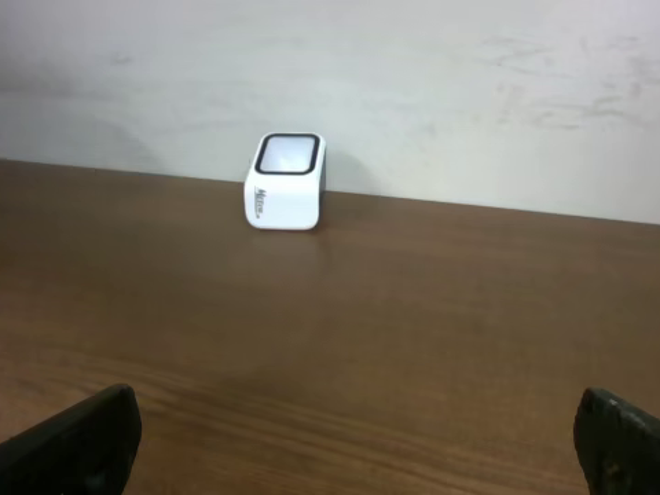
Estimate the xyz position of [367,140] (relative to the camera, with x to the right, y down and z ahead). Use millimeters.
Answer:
(53, -147, 614)

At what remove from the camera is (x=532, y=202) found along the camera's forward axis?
1.911 ft

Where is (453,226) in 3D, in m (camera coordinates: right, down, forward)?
(0.156, -0.027, 0.556)

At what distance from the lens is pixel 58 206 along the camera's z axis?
64.0 cm

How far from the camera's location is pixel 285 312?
41.2 centimetres

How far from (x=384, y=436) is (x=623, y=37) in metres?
0.491

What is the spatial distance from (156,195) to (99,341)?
328 millimetres

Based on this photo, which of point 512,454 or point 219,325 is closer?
point 512,454

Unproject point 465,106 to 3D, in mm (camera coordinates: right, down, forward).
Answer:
(172, -178, 553)

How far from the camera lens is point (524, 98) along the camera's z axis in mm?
528

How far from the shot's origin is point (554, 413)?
0.983ft

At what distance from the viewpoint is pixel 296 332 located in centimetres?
38.7

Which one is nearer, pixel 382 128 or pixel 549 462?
pixel 549 462

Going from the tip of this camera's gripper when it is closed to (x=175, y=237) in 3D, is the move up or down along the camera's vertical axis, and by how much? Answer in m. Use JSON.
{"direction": "up", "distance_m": 0.047}

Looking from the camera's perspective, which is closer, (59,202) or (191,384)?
(191,384)

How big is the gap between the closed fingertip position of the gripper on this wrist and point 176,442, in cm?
24.2

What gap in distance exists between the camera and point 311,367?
0.348 meters

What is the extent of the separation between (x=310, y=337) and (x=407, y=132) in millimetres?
336

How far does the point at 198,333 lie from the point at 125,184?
1.365ft

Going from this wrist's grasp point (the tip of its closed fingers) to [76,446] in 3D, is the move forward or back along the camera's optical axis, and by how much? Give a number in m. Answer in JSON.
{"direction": "back", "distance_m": 0.018}

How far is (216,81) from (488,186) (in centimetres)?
40.9

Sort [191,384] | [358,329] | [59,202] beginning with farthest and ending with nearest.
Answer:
[59,202] > [358,329] > [191,384]

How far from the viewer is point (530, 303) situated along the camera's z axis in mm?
412

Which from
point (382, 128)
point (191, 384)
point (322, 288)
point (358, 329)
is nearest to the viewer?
point (191, 384)

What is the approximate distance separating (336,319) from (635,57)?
440 mm

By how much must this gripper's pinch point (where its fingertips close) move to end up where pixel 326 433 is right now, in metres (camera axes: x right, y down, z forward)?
(-0.007, 0.088, 0.200)

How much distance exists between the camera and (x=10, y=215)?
0.620 meters
